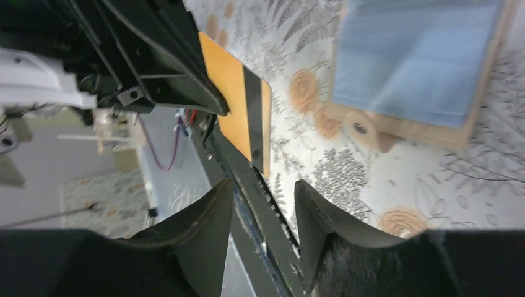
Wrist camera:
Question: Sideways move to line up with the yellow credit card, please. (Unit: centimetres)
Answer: Left 1.1 cm

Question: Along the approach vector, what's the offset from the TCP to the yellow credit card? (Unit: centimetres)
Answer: About 2.9 cm

